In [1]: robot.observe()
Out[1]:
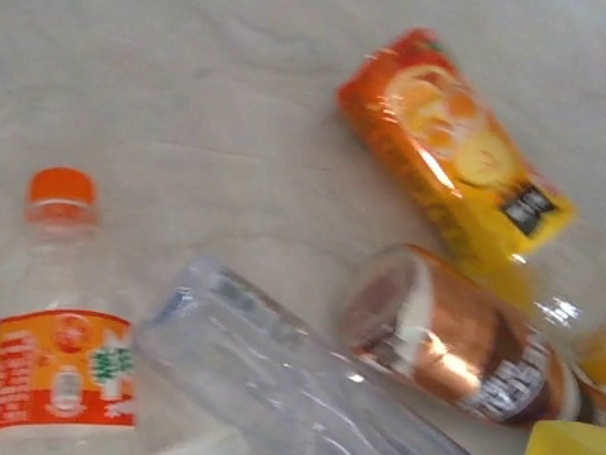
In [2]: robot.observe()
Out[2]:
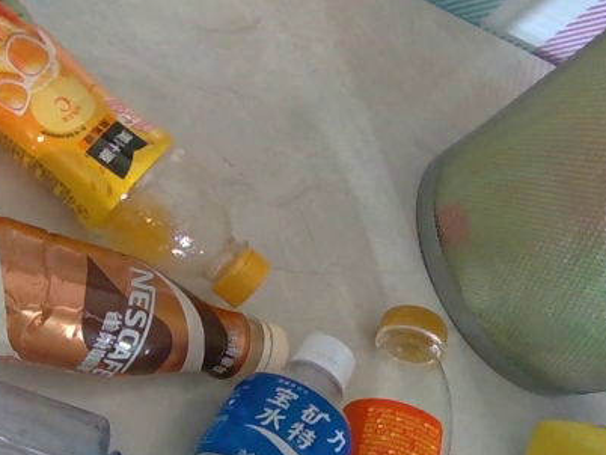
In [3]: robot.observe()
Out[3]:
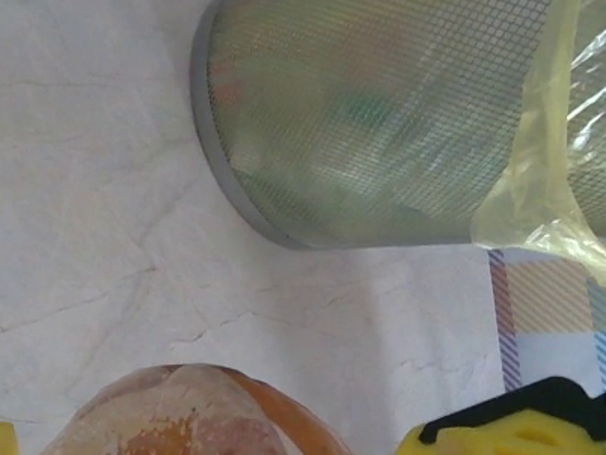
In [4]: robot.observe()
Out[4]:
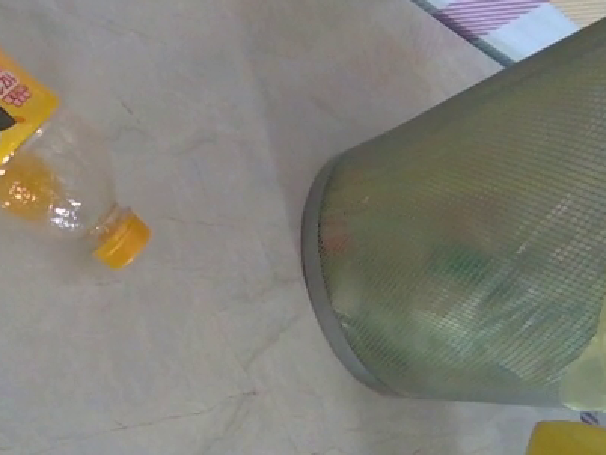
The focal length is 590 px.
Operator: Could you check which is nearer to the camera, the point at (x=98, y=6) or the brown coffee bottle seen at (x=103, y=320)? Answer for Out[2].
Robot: the brown coffee bottle seen at (x=103, y=320)
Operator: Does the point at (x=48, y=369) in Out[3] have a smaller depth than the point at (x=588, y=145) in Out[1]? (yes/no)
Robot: yes
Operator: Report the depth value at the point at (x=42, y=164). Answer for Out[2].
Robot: 26.3 cm
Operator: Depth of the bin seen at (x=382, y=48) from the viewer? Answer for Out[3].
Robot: 30.0 cm
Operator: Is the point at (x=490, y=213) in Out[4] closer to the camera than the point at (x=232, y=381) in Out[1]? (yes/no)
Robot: no
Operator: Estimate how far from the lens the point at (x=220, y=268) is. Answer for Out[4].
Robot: 38.9 cm
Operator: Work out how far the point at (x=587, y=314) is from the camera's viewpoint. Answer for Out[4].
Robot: 31.5 cm
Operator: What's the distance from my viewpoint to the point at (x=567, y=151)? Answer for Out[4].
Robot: 31.5 cm
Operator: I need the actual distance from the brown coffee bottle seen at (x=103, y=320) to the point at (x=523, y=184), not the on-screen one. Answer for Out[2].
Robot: 27.1 cm
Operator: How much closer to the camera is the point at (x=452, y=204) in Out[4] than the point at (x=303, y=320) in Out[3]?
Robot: 7.9 cm
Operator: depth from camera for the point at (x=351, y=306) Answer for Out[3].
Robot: 49.5 cm
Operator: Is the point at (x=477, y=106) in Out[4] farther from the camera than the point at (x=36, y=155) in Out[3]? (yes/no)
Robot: yes
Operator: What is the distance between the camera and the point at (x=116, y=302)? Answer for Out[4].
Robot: 32.9 cm
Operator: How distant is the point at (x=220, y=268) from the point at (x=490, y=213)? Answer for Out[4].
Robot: 16.7 cm
